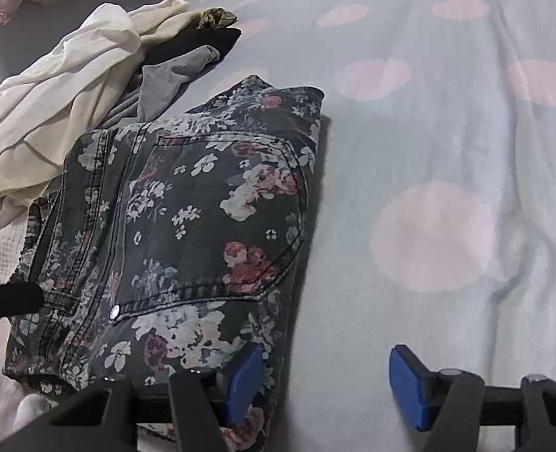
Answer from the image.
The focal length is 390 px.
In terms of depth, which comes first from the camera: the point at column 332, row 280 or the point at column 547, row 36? The point at column 332, row 280
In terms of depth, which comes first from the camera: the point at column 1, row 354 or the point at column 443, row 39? The point at column 1, row 354
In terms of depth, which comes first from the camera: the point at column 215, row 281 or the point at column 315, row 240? The point at column 215, row 281
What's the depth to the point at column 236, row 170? 219 mm
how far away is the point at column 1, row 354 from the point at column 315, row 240 298 mm
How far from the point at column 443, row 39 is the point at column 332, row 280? 273 mm
